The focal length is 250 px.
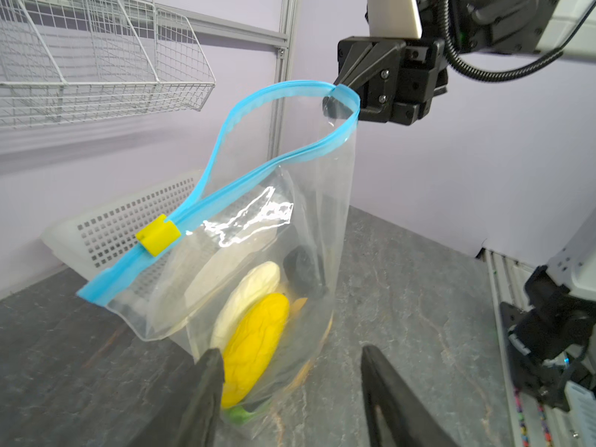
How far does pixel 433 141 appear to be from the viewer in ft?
2.31

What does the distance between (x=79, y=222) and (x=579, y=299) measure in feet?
2.52

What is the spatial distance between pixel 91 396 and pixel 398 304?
49.7 centimetres

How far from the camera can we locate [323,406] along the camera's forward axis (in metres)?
0.34

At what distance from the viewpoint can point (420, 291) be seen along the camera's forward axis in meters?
0.55

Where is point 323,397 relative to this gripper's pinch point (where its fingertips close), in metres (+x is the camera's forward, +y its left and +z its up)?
(0.251, -0.039, -0.171)

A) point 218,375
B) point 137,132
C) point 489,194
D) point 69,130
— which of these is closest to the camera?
point 218,375

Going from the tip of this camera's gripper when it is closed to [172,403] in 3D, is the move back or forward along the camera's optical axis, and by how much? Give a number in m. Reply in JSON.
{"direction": "back", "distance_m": 0.026}

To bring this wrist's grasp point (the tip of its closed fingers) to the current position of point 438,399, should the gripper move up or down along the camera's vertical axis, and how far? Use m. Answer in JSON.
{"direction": "down", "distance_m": 0.187}

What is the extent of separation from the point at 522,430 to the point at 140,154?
2.547ft

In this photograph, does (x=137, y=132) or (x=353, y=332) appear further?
(x=137, y=132)

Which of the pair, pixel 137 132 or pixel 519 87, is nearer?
pixel 137 132

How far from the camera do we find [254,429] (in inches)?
11.92

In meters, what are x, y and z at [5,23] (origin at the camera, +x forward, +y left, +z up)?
(0.289, 0.359, 0.229)

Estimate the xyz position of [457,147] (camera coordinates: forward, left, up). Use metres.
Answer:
(0.687, -0.422, 0.190)

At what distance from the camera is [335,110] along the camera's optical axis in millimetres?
225

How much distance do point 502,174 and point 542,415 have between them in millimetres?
501

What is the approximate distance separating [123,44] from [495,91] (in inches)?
31.06

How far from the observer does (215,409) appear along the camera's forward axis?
0.09 meters

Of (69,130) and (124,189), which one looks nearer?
(69,130)

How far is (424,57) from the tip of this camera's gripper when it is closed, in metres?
0.27

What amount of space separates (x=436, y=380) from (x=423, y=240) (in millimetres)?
390

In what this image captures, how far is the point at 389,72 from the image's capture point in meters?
0.23

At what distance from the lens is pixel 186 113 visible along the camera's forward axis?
1.894 feet

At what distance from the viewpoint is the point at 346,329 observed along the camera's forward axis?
439mm

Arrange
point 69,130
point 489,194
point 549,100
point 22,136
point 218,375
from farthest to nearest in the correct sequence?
1. point 489,194
2. point 549,100
3. point 69,130
4. point 22,136
5. point 218,375

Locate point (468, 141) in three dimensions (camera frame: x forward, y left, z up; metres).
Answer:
(0.672, -0.441, 0.200)
